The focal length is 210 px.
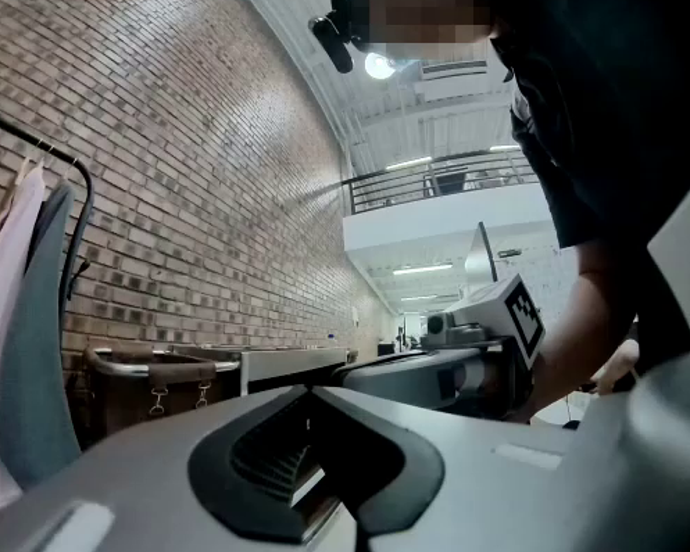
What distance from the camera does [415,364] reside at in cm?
13.2

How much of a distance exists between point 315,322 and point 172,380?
1.73 meters

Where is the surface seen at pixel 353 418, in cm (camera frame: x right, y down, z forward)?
(0.5, 5.7, 7.4)

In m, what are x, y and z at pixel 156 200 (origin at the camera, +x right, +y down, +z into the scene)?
(-0.778, -0.340, 0.644)

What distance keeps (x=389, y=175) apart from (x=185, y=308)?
3928 millimetres

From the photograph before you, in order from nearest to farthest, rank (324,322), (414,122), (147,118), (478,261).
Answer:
(147,118) < (478,261) < (324,322) < (414,122)

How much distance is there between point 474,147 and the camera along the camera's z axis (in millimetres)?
4701

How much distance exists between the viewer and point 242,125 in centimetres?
125.3

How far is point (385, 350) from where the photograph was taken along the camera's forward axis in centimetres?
529.4

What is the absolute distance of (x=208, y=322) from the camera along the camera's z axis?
2.773 ft

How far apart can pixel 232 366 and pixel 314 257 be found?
70.37 inches

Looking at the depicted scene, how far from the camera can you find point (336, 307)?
8.710 ft

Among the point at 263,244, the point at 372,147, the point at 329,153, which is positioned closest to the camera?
the point at 263,244

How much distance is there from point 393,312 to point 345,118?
5.09 m

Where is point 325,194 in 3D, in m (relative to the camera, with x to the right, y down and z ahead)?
(-0.247, -1.130, 2.811)

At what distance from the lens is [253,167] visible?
1344 millimetres

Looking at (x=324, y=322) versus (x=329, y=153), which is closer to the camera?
(x=324, y=322)

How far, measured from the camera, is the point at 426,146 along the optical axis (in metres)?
4.77

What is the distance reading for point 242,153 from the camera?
4.034ft

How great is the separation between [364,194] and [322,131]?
1359mm

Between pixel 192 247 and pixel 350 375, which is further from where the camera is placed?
pixel 192 247

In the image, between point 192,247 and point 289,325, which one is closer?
point 192,247

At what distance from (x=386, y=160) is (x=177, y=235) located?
217.86 inches
